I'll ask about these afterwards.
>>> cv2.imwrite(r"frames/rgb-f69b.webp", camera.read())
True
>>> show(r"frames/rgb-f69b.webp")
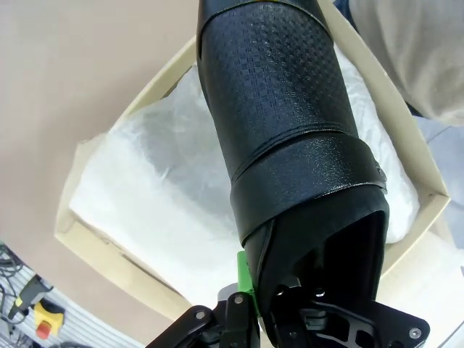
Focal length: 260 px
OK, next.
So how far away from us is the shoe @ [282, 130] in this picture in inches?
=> 3.8 inches
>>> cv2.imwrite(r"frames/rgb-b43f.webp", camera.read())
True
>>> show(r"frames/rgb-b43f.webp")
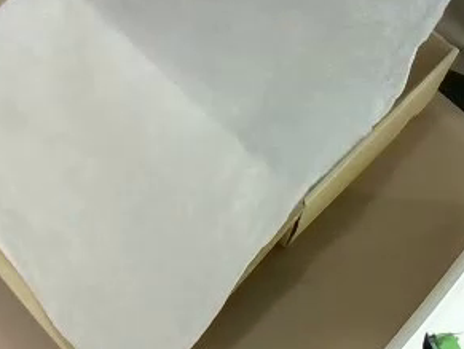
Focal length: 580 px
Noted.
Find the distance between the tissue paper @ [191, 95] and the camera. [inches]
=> 17.8 inches
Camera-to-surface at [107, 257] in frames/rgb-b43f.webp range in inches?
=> 17.8 inches
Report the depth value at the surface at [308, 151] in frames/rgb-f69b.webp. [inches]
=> 3.6 inches
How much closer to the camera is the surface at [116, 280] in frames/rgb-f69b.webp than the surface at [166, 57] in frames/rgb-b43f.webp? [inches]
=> 5.1 inches
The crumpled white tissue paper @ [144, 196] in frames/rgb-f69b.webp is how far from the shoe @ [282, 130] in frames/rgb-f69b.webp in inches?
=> 7.2 inches
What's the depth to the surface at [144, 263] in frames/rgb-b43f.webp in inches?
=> 17.5 inches
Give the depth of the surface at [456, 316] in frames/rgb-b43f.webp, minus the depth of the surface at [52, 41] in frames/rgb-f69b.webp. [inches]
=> 9.3 inches
